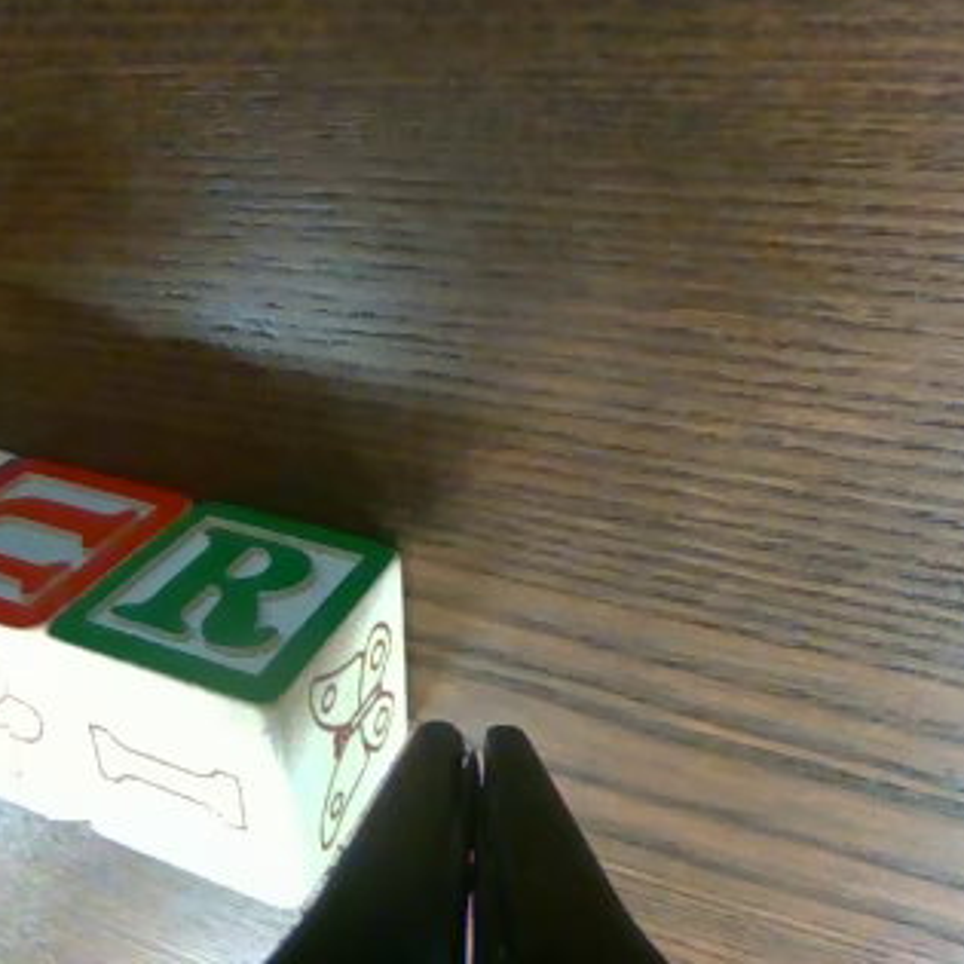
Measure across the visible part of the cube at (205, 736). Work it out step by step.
Physical size ≈ 4.0 cm
Endpoints: (157, 854), (293, 523)
Size in pixels = √((293 - 157)² + (854 - 523)²) = 358 px
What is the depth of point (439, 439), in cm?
11.1
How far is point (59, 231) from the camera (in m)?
0.121
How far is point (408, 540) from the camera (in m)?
0.119
